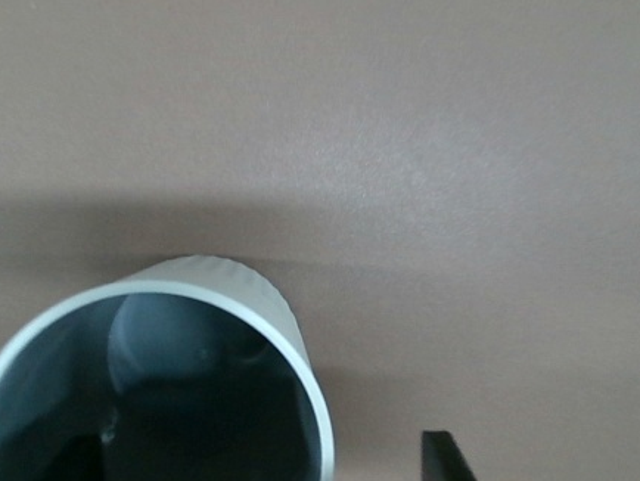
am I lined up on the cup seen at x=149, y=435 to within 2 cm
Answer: No
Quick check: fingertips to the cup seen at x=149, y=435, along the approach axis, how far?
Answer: 37 mm
